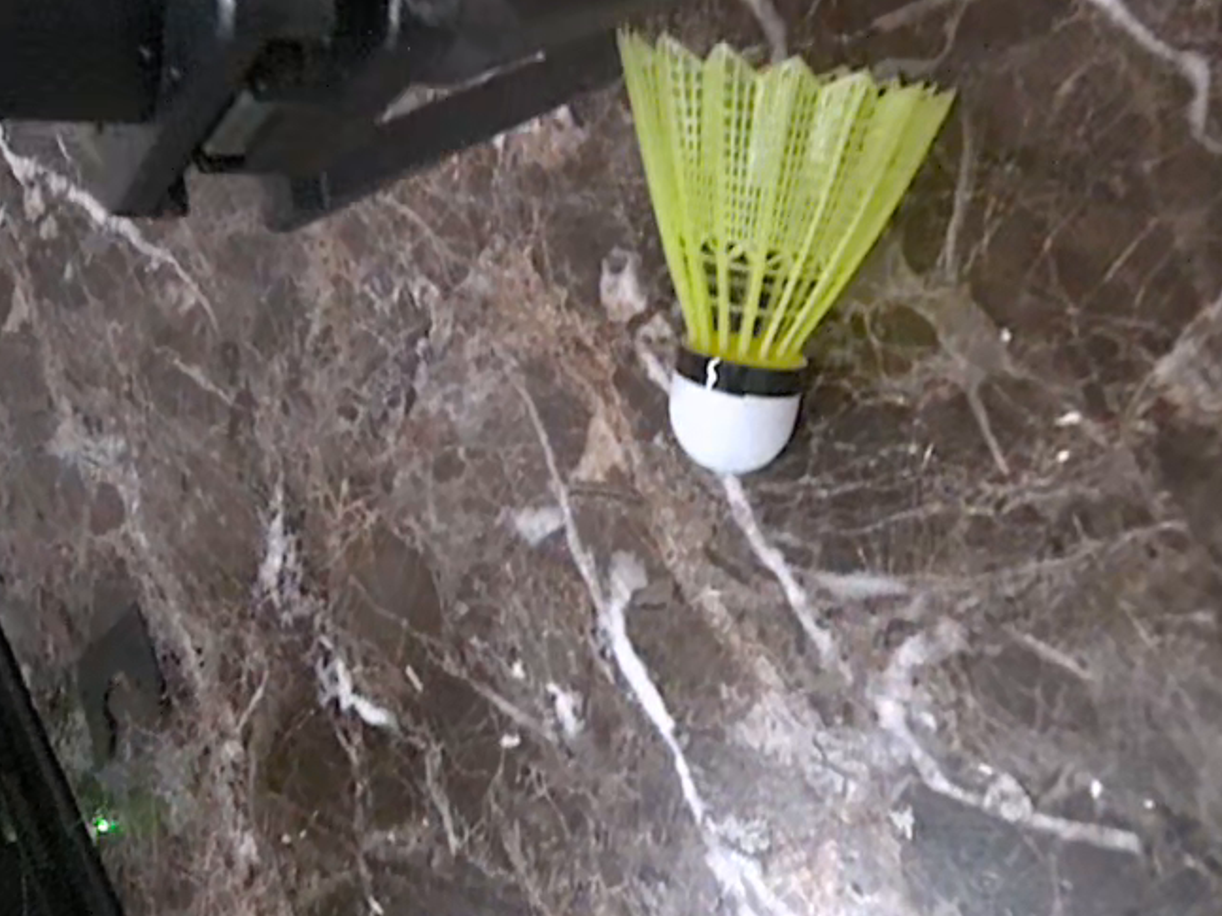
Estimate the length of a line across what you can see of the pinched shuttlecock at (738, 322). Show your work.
Real size ≈ 7.6 cm
Opposite edges: (711, 469), (787, 61)
Size in the image = √((787 - 711)² + (469 - 61)²) = 415 px
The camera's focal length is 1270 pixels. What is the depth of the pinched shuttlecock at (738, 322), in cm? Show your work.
Distance = focal length · real size / size in the image = 1270 · 7.6 / 415 = 23.3 cm
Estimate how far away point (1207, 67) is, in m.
0.234
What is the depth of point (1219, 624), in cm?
22.4
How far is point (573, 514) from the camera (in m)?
0.299
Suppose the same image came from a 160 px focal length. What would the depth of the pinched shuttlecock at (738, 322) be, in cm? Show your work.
Distance = focal length · real size / size in the image = 160 · 7.6 / 415 = 2.9 cm
